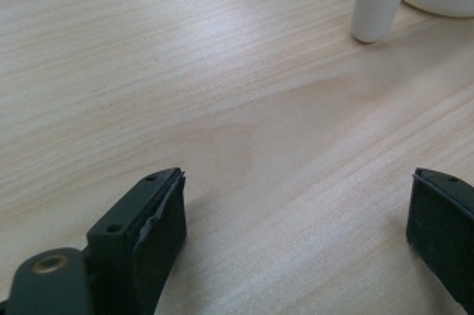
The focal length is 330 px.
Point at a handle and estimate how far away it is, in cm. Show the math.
Location: (369, 24)
Edges: (355, 9), (392, 16)
Size in the image = √((392 − 355)² + (16 − 9)²) = 38 px
Actual size ≈ 1.6 cm
Depth = focal length × actual size ÷ size in the image = 330 × 1.6 ÷ 38 = 13.9 cm
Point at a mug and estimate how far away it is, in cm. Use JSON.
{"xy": [462, 2], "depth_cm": 15.0}
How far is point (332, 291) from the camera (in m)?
0.097
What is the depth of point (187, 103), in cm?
13.2
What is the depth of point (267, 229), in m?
0.107
